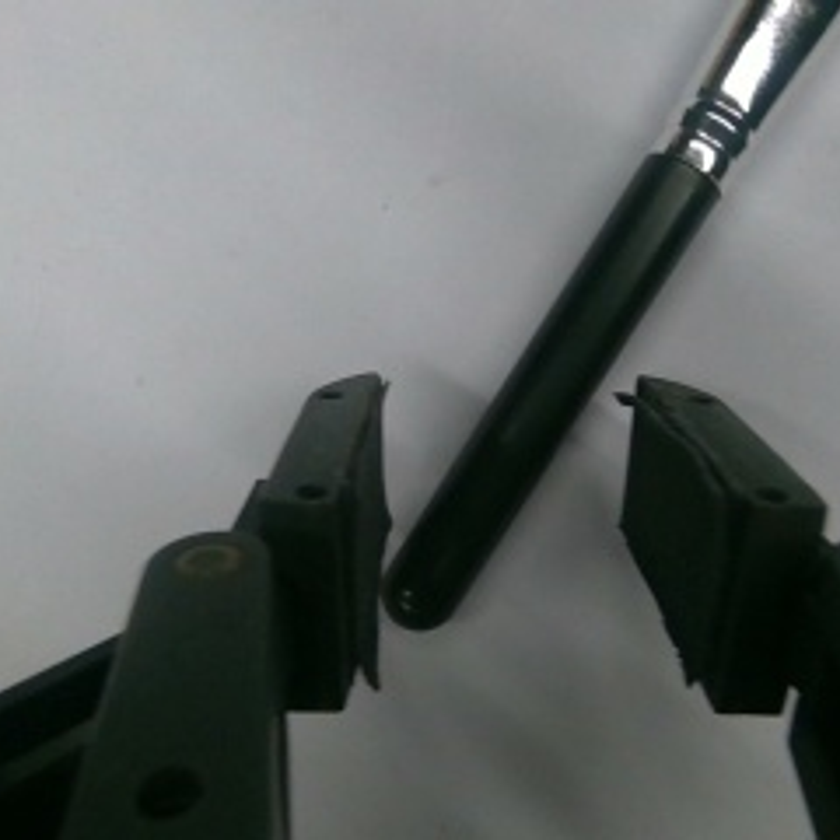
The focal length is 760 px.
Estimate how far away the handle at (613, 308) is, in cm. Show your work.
True size ~ 1.1 cm
Endpoints: (570, 280), (638, 324)
Size in the image = sqrt((638 - 570)**2 + (324 - 280)**2) = 81 px
Distance from the camera = focal length * true size / size in the image = 760 * 1.1 / 81 = 10.3 cm
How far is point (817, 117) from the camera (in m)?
0.112
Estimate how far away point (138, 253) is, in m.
0.116
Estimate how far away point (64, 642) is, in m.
0.118
